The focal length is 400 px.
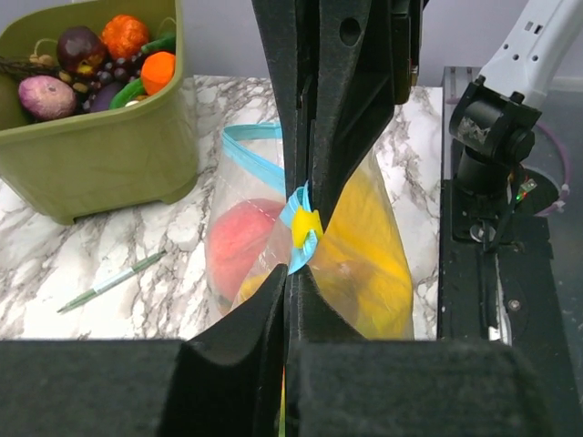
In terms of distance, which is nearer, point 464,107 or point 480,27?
point 464,107

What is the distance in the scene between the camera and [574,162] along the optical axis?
54.1cm

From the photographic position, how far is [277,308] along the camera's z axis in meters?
0.101

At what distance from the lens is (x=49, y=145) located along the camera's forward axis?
0.449 metres

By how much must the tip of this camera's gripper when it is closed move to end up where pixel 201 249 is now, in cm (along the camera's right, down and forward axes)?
(-11.4, 2.0, 36.2)

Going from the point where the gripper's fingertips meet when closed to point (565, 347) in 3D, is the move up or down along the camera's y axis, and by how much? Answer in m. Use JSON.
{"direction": "down", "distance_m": 0.108}

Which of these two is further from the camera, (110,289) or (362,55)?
(110,289)

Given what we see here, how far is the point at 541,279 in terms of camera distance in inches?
16.78

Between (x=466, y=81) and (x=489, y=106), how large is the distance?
33.1 cm

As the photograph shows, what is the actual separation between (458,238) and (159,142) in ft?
1.264

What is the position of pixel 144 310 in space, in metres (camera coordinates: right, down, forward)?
(-0.169, 0.107, 0.460)

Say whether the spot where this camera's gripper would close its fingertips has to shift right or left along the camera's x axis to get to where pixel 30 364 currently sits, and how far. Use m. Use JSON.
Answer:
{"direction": "left", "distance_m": 0.021}

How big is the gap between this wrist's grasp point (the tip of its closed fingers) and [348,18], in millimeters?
95

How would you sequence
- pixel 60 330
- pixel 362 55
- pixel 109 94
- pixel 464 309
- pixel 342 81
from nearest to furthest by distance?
pixel 342 81
pixel 362 55
pixel 464 309
pixel 60 330
pixel 109 94

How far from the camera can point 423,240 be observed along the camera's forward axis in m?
0.483

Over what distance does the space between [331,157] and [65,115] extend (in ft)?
2.011

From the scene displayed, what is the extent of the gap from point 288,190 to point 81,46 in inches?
24.80

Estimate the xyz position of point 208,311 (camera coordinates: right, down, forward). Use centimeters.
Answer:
(-9.4, 10.6, 45.0)

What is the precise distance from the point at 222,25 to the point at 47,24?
297 mm

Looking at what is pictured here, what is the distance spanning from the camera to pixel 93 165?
485mm

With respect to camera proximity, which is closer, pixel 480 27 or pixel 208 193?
pixel 208 193

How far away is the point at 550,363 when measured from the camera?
0.366m

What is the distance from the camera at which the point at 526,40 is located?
38.7cm

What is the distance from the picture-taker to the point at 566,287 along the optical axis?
0.418 metres

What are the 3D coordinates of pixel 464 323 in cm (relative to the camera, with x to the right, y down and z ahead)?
(18.3, 11.1, 40.6)

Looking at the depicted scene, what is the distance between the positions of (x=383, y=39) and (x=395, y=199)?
0.387 meters

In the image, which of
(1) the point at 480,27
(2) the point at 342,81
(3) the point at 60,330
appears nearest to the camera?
(2) the point at 342,81
